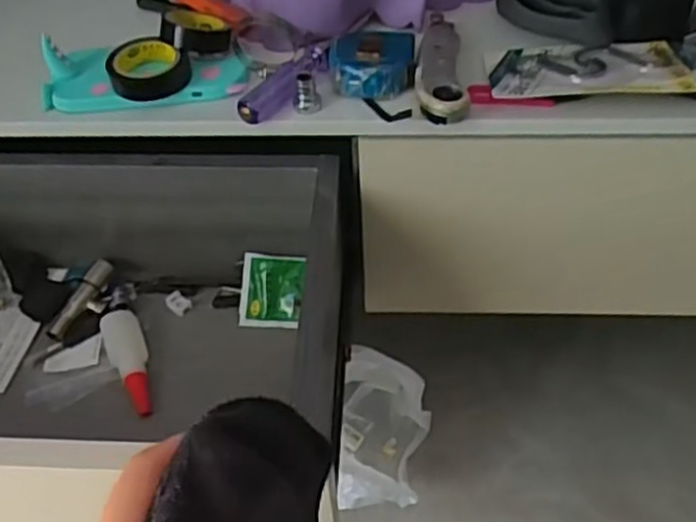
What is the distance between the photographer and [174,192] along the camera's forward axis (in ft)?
2.312

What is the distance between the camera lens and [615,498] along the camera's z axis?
809 millimetres

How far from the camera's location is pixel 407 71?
562 mm

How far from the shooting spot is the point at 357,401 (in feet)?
2.843

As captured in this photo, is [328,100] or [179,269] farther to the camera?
[179,269]

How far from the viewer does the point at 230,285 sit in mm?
708

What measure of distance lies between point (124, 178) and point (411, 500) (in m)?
0.459

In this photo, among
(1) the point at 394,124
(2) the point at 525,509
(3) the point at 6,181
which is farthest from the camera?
(2) the point at 525,509

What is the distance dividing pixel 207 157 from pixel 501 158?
26.9cm

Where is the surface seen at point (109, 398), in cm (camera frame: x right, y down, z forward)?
(-21.0, 12.2, 63.0)

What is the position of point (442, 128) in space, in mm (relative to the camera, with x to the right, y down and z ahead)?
(72, -101, 544)

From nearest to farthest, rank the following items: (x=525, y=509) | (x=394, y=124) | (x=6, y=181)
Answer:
(x=394, y=124)
(x=6, y=181)
(x=525, y=509)

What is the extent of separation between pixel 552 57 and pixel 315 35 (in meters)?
0.200

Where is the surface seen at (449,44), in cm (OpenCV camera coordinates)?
(8.2, -17.5, 57.7)

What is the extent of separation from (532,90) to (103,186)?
0.412 metres

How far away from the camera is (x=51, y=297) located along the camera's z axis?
26.79 inches

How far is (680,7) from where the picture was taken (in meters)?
0.599

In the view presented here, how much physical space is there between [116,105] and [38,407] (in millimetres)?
269

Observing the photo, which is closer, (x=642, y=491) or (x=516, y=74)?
(x=516, y=74)

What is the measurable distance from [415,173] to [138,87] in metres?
0.256

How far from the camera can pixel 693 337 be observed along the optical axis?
0.961 metres

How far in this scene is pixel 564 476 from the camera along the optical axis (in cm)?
83.5
